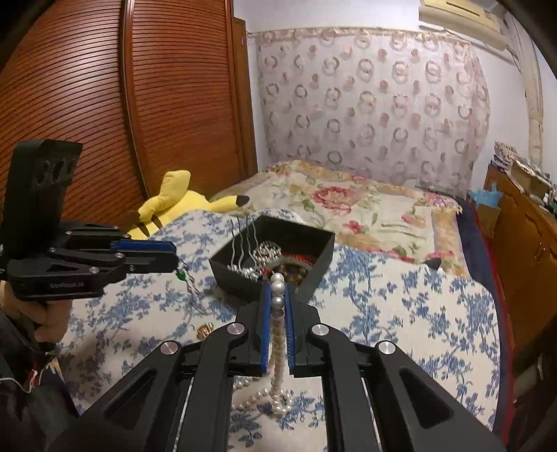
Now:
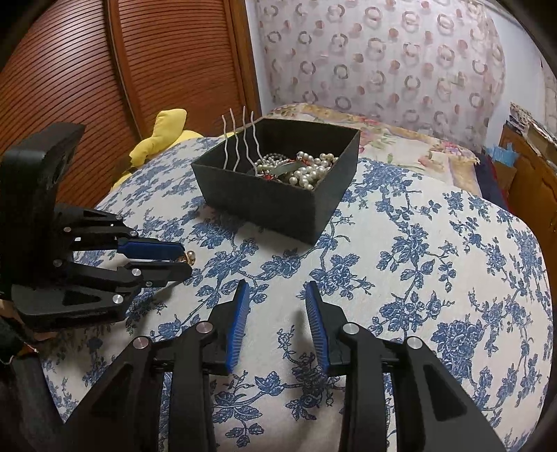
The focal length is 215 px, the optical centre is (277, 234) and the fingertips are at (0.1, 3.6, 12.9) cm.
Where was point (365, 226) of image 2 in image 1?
[332, 308]
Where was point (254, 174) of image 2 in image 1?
[254, 267]
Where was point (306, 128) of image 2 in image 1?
[295, 228]
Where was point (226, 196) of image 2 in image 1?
[235, 286]
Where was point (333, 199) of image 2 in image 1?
[311, 287]
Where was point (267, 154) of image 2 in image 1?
[263, 242]
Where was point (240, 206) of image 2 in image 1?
[244, 294]
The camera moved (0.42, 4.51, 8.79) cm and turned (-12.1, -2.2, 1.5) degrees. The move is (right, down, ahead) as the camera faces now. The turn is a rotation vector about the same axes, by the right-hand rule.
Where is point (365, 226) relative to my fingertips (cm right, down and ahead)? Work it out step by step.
Match in image 1: (332, 308)
Lens distortion: too large to triangulate
Depth by eye ~ 18.3 cm
Right of the camera ~ 7.9 cm
Down from the camera ~ -0.8 cm
From the fingertips = (right, down, depth) - fingertips = (7.9, -0.8, 18.3) - (0.1, 3.6, 12.9) = (7.8, -4.4, 5.4) cm
Would the fingertips close on that exact spot? no
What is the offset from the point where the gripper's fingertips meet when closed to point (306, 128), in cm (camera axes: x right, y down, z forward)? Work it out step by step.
Match in image 1: (295, 228)
Lens distortion: too large to triangulate
Depth by eye ~ 23.0 cm
Right of the camera ~ 3.4 cm
Down from the camera ~ -12.5 cm
From the fingertips = (right, down, depth) - fingertips = (3.4, -12.5, 23.0) - (0.1, 3.6, 12.9) = (3.3, -16.1, 10.1) cm
Would the fingertips close on that exact spot? no
